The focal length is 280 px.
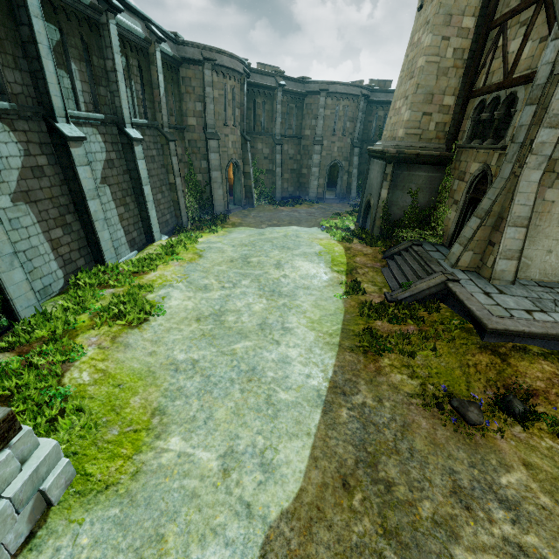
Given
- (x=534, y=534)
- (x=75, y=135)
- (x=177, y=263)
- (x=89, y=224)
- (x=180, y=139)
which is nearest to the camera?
(x=534, y=534)

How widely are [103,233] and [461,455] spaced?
1283 cm

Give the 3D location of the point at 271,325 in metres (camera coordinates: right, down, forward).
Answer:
(-0.27, 1.47, 8.95)

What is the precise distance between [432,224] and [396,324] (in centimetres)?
824

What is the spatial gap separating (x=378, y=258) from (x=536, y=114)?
24.0ft

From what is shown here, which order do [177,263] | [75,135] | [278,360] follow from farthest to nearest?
[177,263] → [75,135] → [278,360]

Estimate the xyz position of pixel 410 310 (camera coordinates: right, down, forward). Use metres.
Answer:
(4.60, 1.09, 9.85)

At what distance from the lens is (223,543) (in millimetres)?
4094

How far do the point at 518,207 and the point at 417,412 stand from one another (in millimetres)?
7814

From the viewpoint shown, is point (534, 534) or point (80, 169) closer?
point (534, 534)

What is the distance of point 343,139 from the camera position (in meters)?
27.6

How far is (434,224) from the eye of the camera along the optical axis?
14.6m

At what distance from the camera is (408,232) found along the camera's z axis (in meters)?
15.1

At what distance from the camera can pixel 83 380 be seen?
6.26 metres

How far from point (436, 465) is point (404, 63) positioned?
18.8m

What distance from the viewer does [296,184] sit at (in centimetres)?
2898

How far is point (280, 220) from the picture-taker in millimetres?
20844

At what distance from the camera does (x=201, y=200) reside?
20.7m

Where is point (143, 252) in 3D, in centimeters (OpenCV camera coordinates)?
(-649, -127, 1336)

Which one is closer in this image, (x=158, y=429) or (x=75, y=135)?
(x=158, y=429)

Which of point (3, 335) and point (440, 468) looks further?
point (3, 335)

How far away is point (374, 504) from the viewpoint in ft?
15.3

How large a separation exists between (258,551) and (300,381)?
3335 mm
